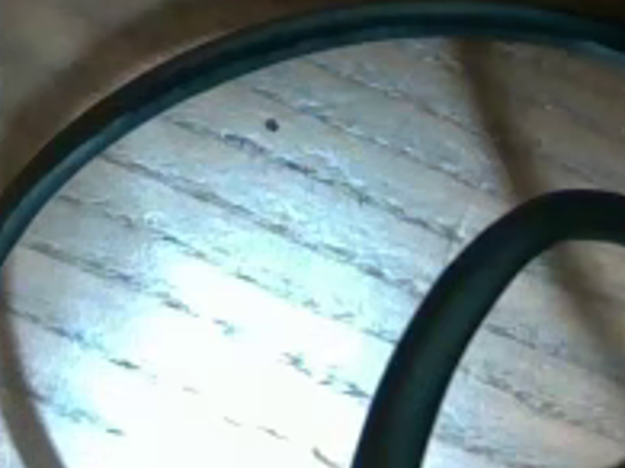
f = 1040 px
point (133, 187) z distance from camera: 121mm.
point (309, 65) camera distance: 114mm.
camera depth of point (158, 200): 121mm.
sensor-to-point (4, 88) distance: 117mm.
point (97, 209) distance from viewpoint: 122mm.
real distance point (133, 187) to point (274, 427): 35mm.
point (427, 197) depth estimate: 120mm.
distance between point (158, 200) and point (309, 65): 24mm.
